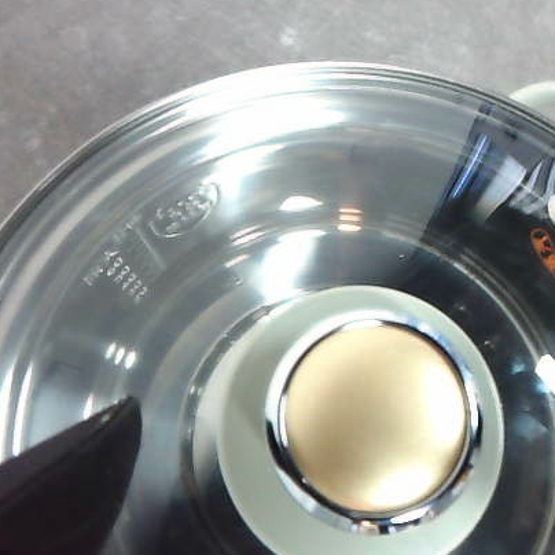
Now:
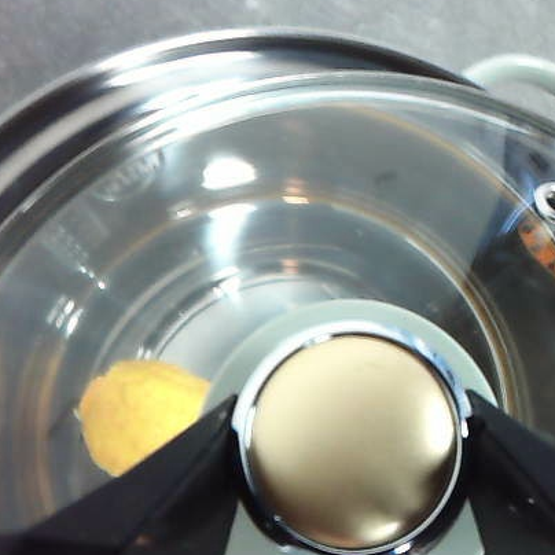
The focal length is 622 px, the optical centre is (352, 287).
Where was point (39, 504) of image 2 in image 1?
hidden
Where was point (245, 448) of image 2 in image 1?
moved
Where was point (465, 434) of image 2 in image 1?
moved
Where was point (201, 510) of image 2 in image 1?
on the gripper
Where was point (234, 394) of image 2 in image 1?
moved
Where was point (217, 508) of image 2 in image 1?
on the gripper
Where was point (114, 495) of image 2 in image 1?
on the gripper
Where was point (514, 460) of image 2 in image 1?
on the gripper
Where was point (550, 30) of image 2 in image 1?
out of view
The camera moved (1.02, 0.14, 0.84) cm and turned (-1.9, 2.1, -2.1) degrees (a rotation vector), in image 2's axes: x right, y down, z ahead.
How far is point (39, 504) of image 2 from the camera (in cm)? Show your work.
In image 1: hidden, so can't triangulate
Estimated depth ≈ 20.2 cm
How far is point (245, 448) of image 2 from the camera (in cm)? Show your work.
In image 1: it moved, so can't triangulate
Estimated depth ≈ 10.7 cm
